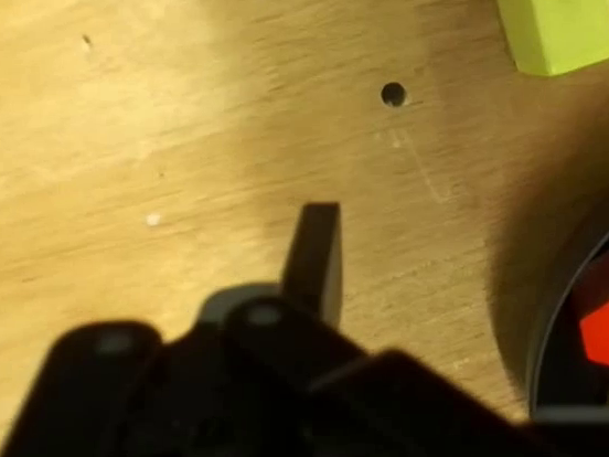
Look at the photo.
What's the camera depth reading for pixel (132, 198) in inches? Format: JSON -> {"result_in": 12}
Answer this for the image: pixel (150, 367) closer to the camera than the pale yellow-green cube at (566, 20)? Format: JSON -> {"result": true}
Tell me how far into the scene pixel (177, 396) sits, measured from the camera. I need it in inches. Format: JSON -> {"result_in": 4}
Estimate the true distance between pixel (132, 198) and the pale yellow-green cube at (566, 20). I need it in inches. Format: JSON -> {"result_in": 7}
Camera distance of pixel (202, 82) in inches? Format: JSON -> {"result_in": 12}
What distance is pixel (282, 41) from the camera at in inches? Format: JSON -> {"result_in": 12}
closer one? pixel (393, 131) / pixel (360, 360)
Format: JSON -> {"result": "pixel (360, 360)"}
